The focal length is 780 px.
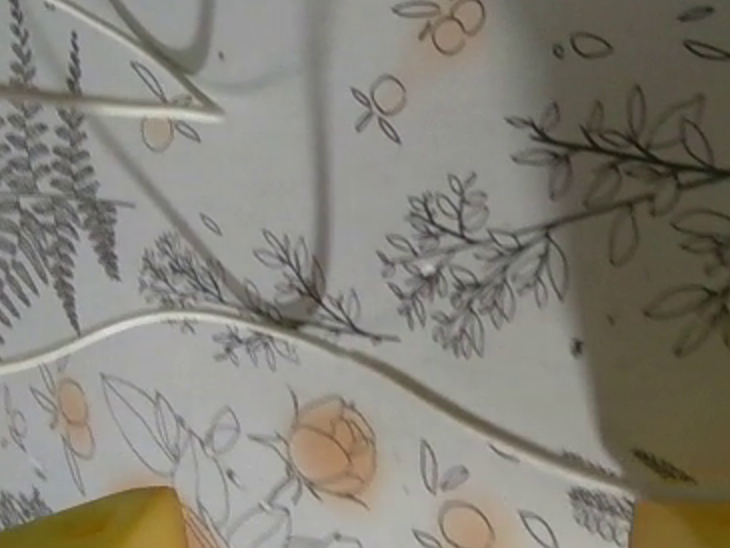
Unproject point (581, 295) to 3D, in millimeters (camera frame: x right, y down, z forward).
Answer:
(28, 3, 99)

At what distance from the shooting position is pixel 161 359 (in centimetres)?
15.2

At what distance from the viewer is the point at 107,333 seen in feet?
0.53

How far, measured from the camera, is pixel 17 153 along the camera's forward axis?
17.2 cm

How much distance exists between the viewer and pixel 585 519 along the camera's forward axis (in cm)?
10.3

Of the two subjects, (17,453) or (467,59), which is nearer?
(467,59)

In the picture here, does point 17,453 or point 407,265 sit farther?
point 17,453

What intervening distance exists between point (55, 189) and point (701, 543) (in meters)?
0.14

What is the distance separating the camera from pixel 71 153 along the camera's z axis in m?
0.16

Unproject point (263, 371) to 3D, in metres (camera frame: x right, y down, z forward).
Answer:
(-0.017, 0.016, 0.135)

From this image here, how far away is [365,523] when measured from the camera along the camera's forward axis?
0.13 meters

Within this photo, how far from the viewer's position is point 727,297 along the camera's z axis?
3.47 inches

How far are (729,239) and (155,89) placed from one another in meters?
0.10

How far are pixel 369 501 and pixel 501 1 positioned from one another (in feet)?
0.26

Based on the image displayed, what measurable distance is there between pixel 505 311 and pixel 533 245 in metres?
0.01

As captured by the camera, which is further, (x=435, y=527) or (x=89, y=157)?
(x=89, y=157)

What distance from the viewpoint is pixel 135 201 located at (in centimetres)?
15.0
